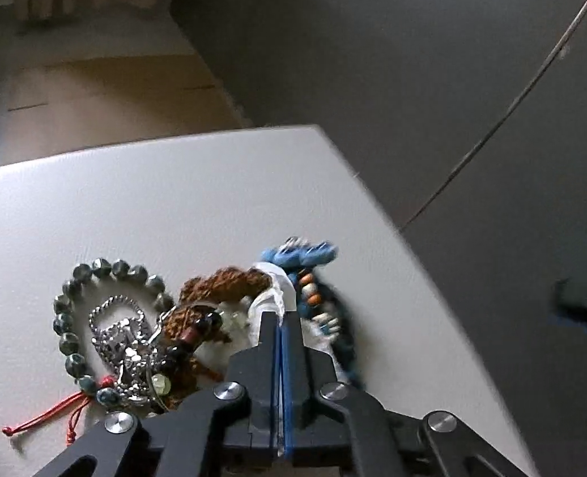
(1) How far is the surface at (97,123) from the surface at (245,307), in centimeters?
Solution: 86.4 cm
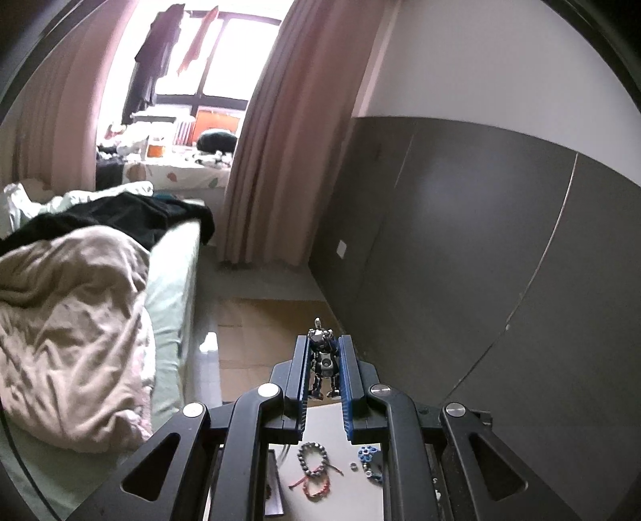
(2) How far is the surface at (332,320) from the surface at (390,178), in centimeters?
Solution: 86.4 cm
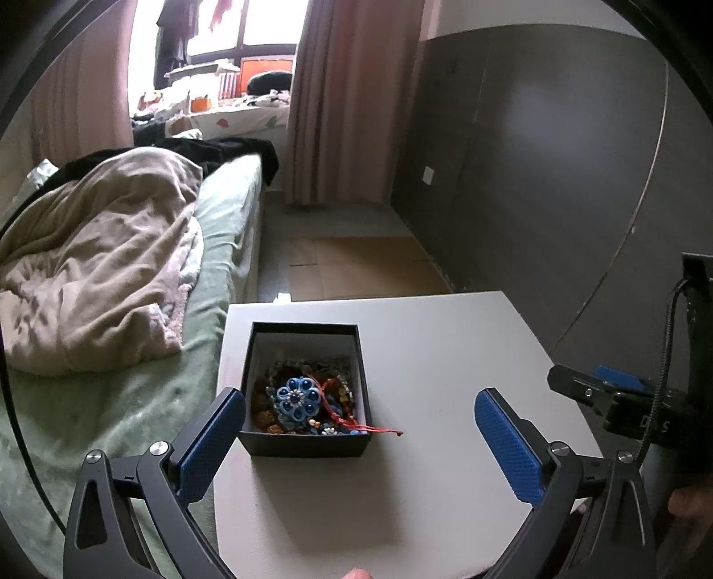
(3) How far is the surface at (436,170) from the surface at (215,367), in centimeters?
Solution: 127.2 cm
